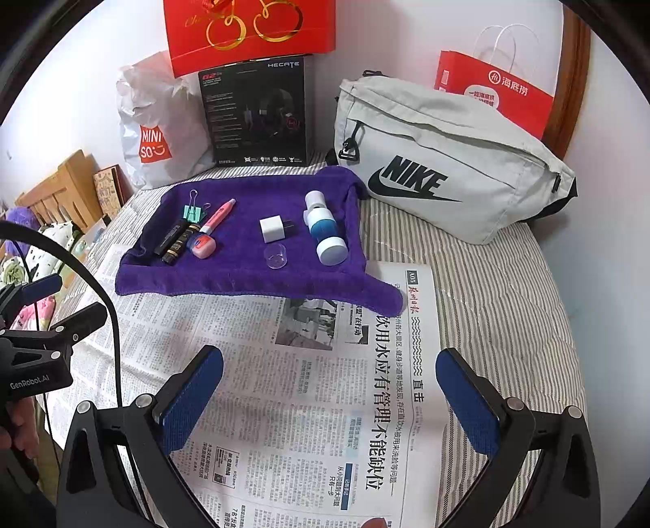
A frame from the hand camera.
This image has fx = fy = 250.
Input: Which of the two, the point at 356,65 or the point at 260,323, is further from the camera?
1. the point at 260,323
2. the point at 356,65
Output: 2
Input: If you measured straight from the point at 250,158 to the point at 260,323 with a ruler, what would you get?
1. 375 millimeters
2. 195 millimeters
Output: 1
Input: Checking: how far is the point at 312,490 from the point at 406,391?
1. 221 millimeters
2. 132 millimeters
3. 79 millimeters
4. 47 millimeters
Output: 2
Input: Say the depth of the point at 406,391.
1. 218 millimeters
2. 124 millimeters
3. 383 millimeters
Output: 1
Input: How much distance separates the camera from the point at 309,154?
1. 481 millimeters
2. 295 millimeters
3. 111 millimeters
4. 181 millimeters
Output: 1
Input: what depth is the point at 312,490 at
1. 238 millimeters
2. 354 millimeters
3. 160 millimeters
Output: 3
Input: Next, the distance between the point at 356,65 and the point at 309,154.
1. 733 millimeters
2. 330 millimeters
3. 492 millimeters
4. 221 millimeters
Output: 4
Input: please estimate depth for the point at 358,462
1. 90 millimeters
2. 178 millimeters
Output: 2
